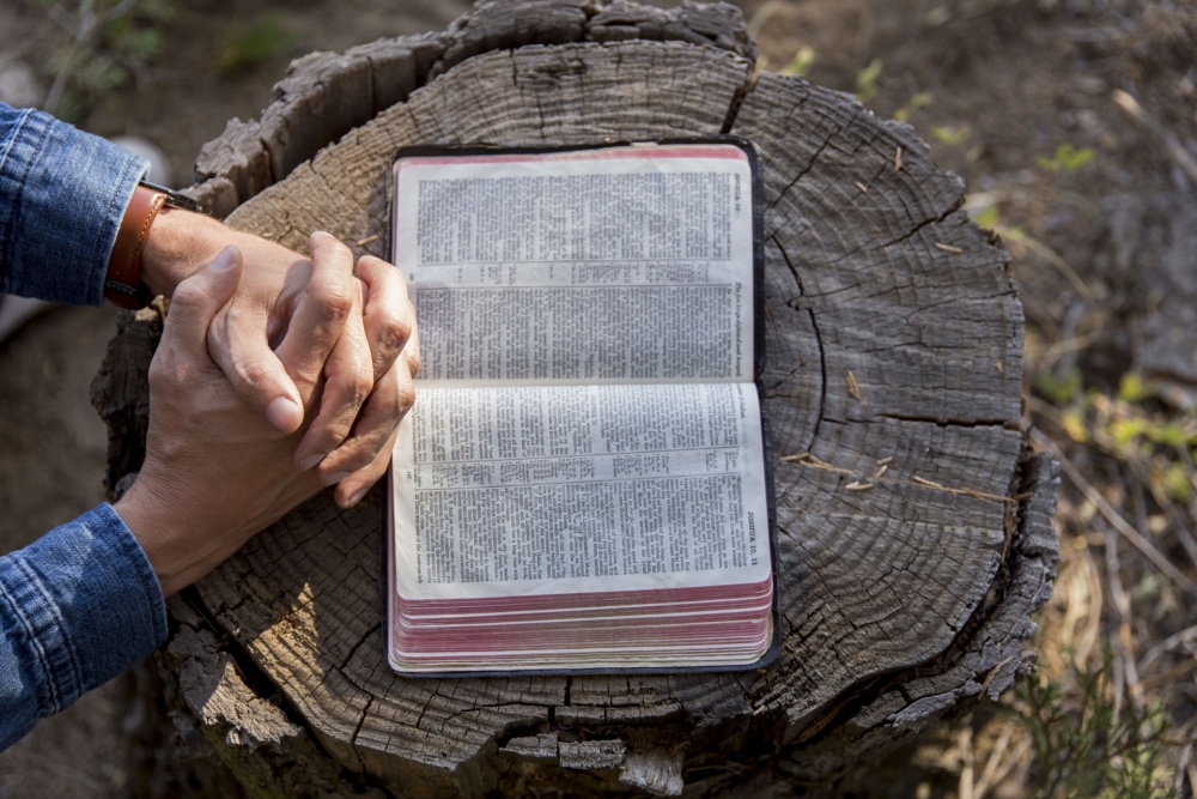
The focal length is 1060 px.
Tell me if the watch is beyond 36 cm from the camera. True or false?
true
How much distance separates the camera from the book page at (579, 491), in centimeters?
46.6
the depth at the open bible, in centimeters?
47.2
distance camera pixel (709, 560)
(Unit: centimeters)
46.3
What distance separates pixel (594, 43) from the camera, in centimeters?
52.0
Has pixel (617, 417) got more than 30 cm of space between it and the camera? True or false?
true
